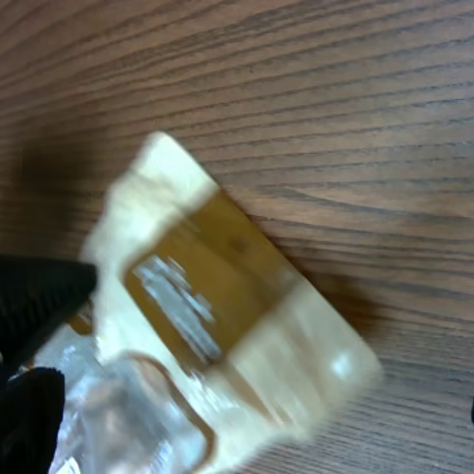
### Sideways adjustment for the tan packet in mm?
left: 30

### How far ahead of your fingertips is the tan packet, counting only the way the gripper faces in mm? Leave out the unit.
107

